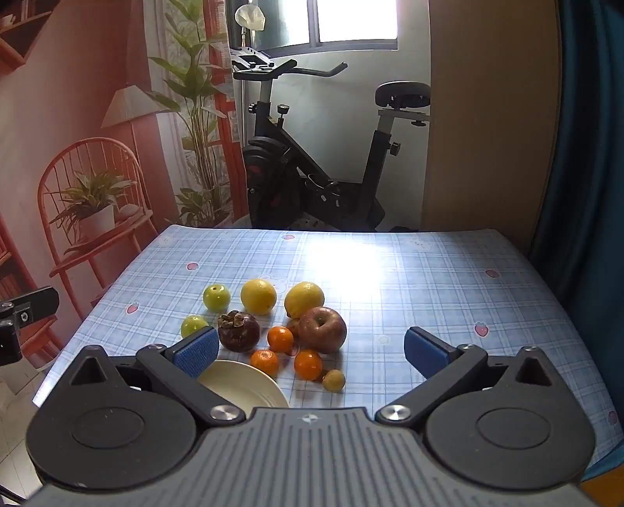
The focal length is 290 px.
Of the surface at (136, 203) and the surface at (523, 64), the lower depth value goes to the surface at (523, 64).
Comparing how far the surface at (263, 63) and the surface at (288, 348) are from the camera, the farther is the surface at (263, 63).
Relative to the camera, the surface at (220, 287) sits at a depth of 46.7 cm.
Looking through the camera, the surface at (131, 50) is about 66.9 cm away.
The estimated depth of the surface at (502, 232) from the camera is 61.8 cm.
